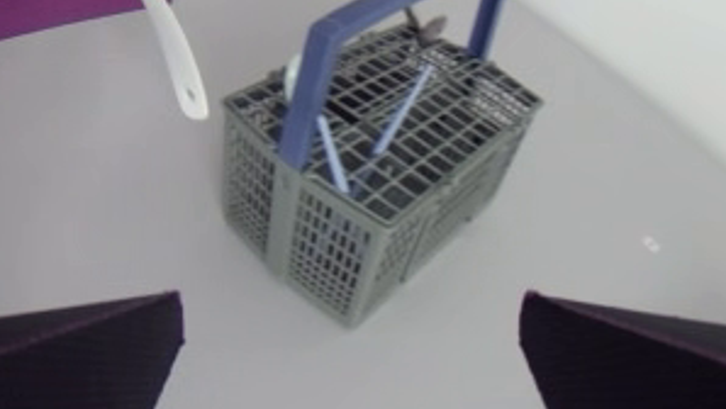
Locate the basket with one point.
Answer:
(381, 154)

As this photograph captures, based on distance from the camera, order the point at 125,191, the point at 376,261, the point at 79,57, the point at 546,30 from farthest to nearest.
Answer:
1. the point at 546,30
2. the point at 79,57
3. the point at 125,191
4. the point at 376,261

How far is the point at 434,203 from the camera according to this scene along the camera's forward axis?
342 mm

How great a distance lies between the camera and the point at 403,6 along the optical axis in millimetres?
300

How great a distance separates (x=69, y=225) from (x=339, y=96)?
0.790ft

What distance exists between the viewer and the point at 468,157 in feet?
1.185

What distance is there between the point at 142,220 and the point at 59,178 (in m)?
0.093

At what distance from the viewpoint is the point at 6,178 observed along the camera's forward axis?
1.369 ft

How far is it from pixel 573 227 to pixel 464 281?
14.7 cm

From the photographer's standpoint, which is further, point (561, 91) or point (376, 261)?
point (561, 91)

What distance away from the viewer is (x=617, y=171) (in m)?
0.597

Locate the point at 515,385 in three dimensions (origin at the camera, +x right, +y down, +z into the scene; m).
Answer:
(0.112, 0.135, 0.384)

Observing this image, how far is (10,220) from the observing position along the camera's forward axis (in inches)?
15.40

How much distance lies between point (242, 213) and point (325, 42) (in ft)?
0.582

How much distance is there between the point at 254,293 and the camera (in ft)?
1.310

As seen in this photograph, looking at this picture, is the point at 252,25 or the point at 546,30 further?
the point at 546,30

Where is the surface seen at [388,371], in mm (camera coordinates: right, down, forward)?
(18, 117, 376)

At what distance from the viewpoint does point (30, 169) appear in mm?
431
